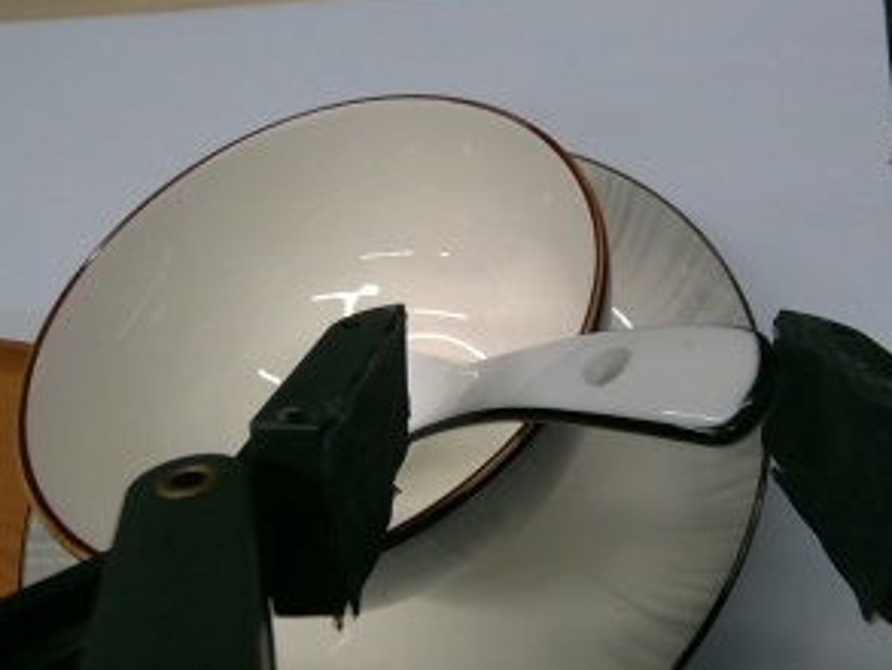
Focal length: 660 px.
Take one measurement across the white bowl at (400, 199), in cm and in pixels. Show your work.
True size ≈ 11.4 cm
Opposite edges: (23, 411), (574, 161)
Size in pixels = √((574 - 23)² + (411 - 161)²) = 605 px
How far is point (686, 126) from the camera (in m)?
0.23
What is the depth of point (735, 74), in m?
0.24
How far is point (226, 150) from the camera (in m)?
0.15
